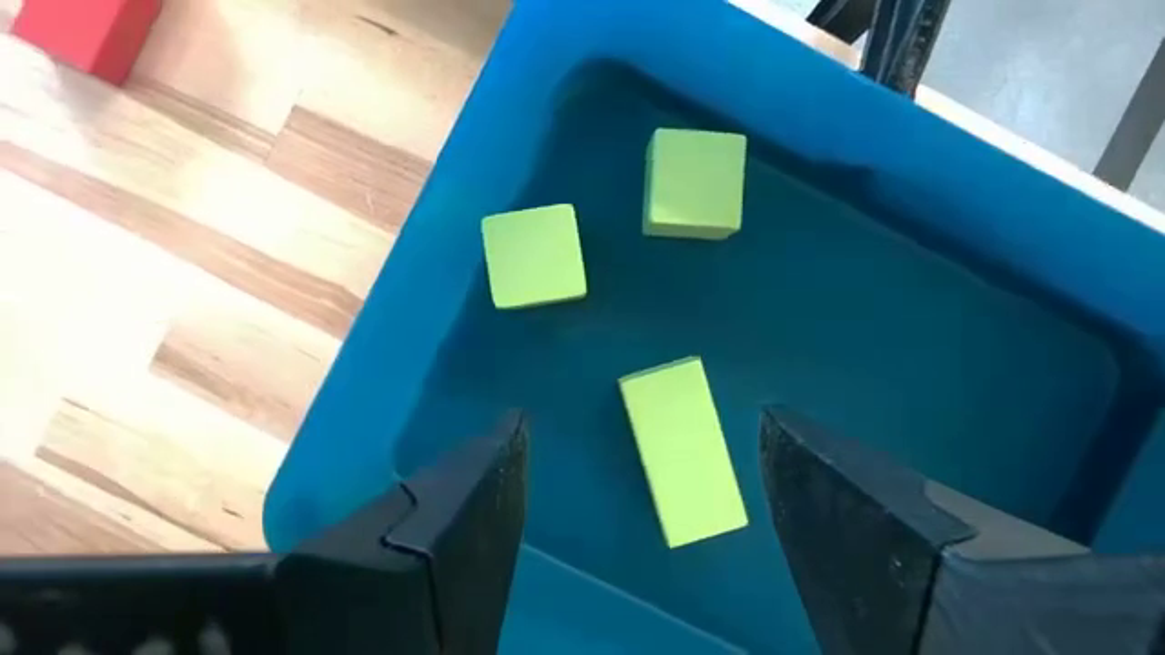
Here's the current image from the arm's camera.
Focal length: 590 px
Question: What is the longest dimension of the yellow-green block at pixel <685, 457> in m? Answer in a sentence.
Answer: I'd put the yellow-green block at pixel <685, 457> at 0.059 metres.

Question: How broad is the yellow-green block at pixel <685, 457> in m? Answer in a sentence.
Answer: That'd be about 0.028 metres.

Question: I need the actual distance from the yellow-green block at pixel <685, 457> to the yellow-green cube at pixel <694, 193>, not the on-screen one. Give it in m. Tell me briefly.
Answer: Estimated: 0.087 metres.

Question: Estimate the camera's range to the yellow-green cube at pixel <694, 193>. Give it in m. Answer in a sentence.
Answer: That's 0.189 metres.

